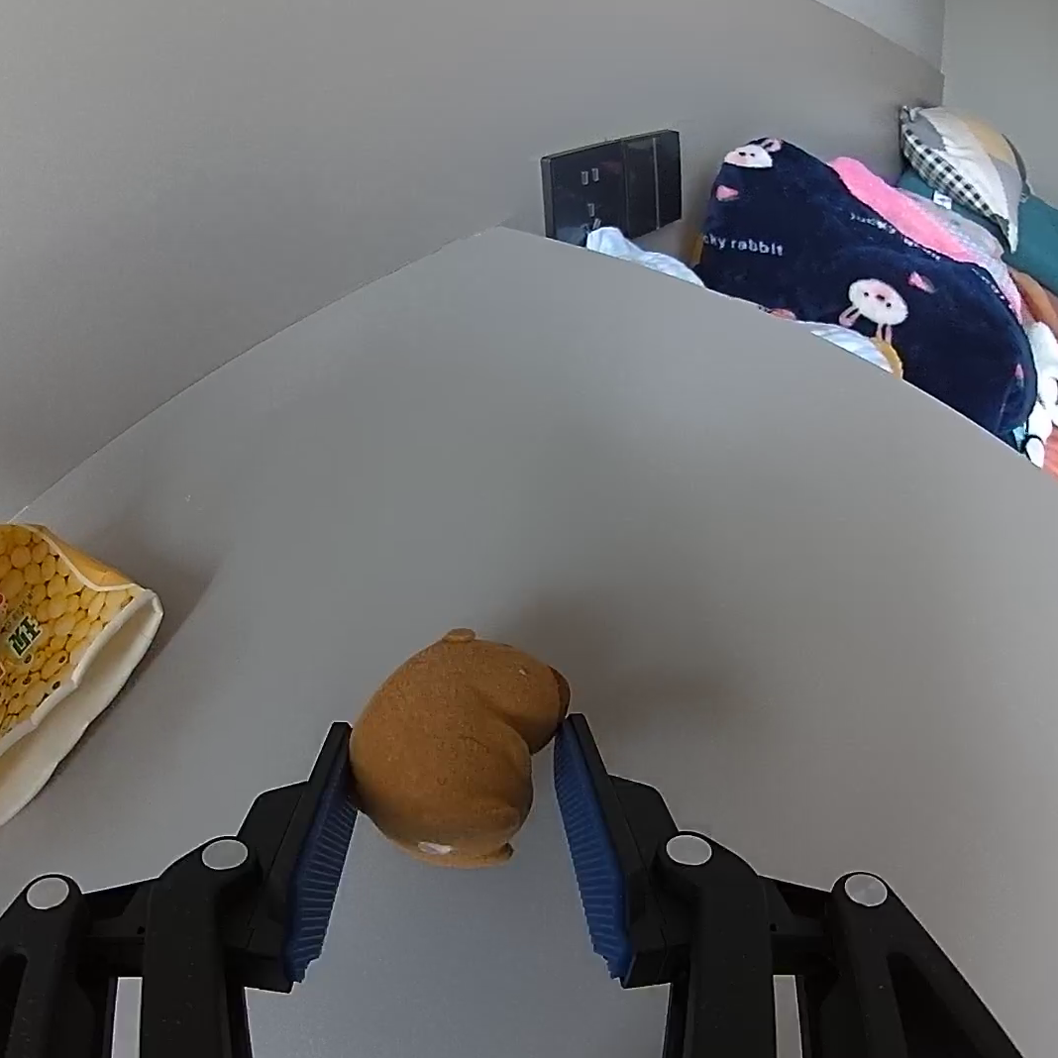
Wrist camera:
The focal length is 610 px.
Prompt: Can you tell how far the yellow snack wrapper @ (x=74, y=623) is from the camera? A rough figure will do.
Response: 15 cm

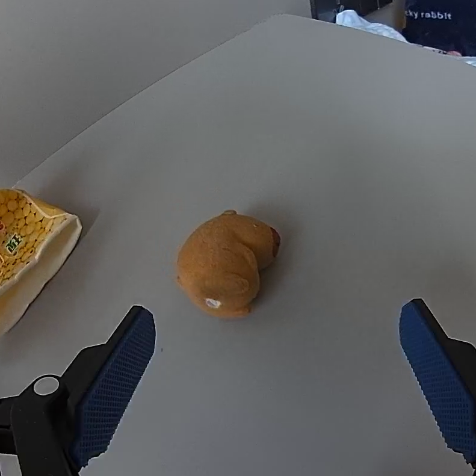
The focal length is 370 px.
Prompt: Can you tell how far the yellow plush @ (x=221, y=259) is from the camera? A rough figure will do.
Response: 14 cm

